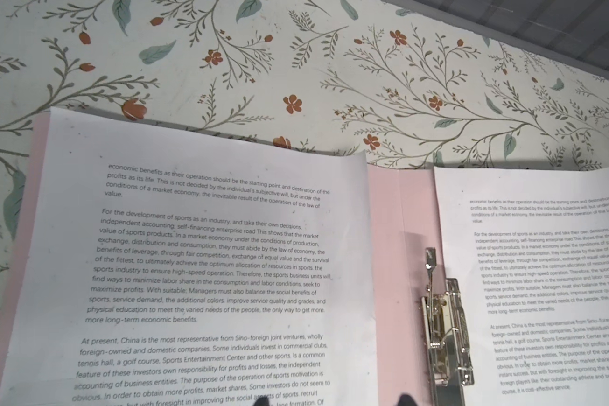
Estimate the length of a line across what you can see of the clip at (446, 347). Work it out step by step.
True size: about 3.2 cm
Endpoints: (427, 349), (469, 345)
Size in pixels = sqrt((469 - 427)^2 + (349 - 345)^2) = 42 px
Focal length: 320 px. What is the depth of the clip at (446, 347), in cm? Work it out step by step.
Distance = focal length * true size / size in pixels = 320 * 3.2 / 42 = 24.4 cm
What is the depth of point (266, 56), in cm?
27.1
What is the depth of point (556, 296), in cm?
28.5
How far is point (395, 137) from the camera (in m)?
0.287
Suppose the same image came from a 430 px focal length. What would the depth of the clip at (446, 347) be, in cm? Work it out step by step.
Distance = focal length * true size / size in pixels = 430 * 3.2 / 42 = 32.8 cm
